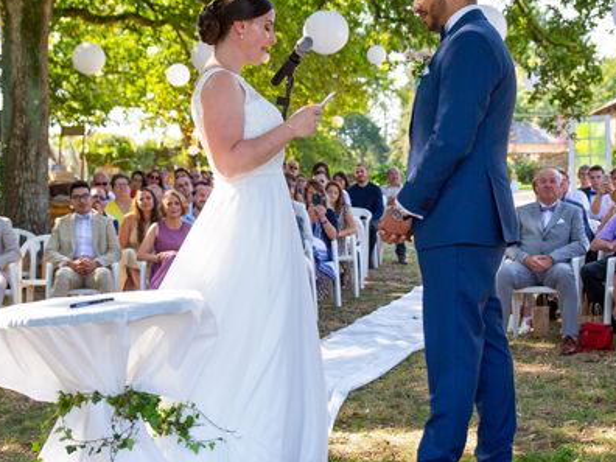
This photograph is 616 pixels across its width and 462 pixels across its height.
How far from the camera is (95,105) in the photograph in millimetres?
27238

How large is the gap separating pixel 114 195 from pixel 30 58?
7.32 ft

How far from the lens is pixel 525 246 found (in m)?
9.96

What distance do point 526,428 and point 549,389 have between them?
137 cm

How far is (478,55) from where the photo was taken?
159 inches

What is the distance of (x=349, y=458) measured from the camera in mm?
5468

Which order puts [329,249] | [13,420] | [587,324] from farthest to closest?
[329,249] > [587,324] > [13,420]

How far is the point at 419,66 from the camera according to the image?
10.3 metres

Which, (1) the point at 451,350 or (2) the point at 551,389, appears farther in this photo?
(2) the point at 551,389

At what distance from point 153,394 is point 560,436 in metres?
2.75

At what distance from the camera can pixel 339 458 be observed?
547 cm

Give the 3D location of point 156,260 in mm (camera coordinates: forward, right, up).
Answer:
(10343, -1494, -291)

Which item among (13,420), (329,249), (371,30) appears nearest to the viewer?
(13,420)

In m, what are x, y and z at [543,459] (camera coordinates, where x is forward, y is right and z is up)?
(5.22, 1.17, -1.14)

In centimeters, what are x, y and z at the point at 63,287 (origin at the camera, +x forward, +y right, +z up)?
(1031, -241, -55)

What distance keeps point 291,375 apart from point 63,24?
58.8 feet

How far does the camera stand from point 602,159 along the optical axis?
37.4 meters

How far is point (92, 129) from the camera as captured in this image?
32.9 m

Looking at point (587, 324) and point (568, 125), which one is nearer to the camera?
point (587, 324)

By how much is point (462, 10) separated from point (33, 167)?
10.0m

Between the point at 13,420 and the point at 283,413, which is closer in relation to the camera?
the point at 283,413

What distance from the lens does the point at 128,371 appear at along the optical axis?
4192mm

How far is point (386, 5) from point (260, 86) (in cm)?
771
